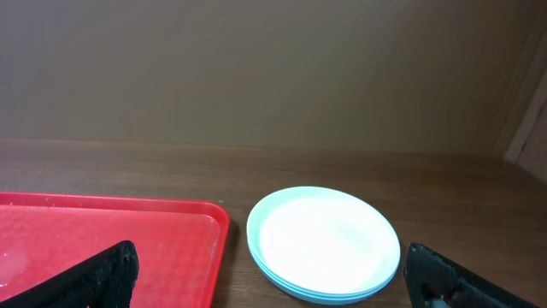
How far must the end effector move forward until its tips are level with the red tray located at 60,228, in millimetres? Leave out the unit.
216
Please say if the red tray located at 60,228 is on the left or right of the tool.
left
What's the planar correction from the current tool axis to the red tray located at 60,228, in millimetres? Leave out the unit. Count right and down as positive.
(-281, 170)
